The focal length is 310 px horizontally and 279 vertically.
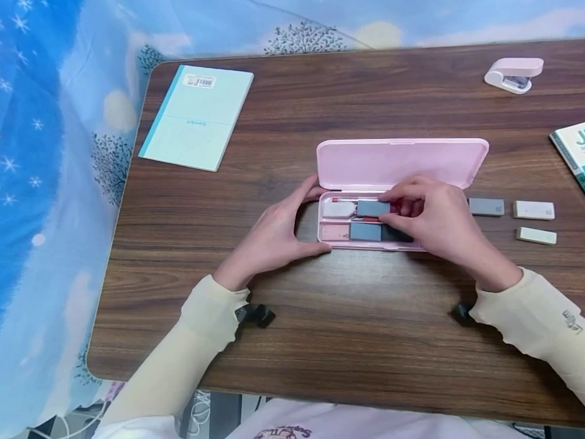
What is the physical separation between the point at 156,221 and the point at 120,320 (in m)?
0.168

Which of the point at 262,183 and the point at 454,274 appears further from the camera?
the point at 262,183

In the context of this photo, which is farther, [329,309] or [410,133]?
[410,133]

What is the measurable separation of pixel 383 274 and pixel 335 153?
0.195 m

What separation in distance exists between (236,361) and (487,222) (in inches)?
16.12

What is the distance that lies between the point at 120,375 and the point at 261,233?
1.023ft

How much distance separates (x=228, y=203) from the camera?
1.568 feet

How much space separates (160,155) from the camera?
0.509 m

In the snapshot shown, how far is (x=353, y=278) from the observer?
0.423m

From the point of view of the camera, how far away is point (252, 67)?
547mm

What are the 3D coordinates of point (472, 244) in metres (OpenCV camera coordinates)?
(0.192, 0.030, 0.323)

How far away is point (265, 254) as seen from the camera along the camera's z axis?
361mm

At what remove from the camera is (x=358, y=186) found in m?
0.429

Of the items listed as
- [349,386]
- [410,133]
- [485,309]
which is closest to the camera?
[485,309]

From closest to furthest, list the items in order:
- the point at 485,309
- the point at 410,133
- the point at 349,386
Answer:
the point at 485,309
the point at 349,386
the point at 410,133

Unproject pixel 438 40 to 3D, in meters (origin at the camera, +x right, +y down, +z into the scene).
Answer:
(0.239, -0.325, 0.498)

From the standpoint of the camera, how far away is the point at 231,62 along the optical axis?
55.6cm

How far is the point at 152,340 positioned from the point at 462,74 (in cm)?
65.4

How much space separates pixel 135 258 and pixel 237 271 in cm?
20.8

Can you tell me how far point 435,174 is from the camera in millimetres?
396

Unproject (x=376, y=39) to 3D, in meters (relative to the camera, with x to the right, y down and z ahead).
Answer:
(0.139, -0.331, 0.505)

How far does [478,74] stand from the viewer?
0.482 m

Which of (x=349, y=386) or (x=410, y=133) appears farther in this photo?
(x=410, y=133)
